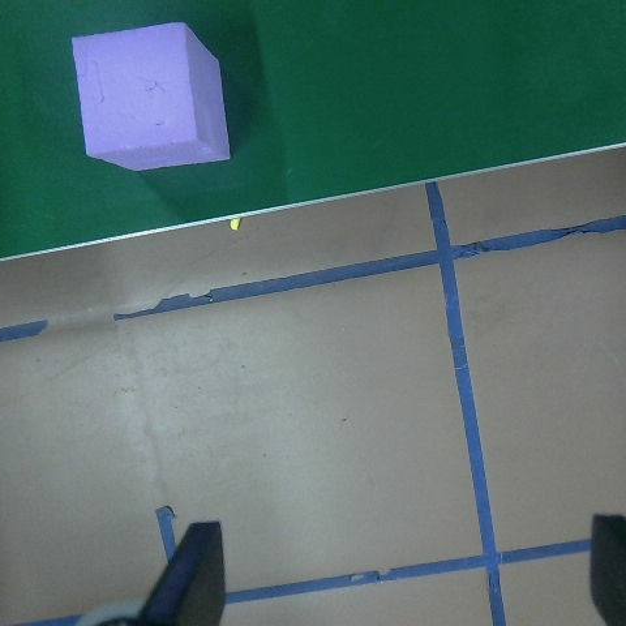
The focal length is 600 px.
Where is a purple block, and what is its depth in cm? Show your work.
Location: (150, 81)
Opposite edges: (142, 28), (159, 167)
Span in pixels = sqrt((159 - 142)**2 + (167 - 28)**2) = 140 px
Actual span ~ 7.5 cm
Depth = focal length * actual span / span in pixels = 600 * 7.5 / 140 = 32.1 cm
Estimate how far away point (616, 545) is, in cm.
13.1
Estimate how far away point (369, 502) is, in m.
0.47
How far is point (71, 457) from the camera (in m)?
0.47
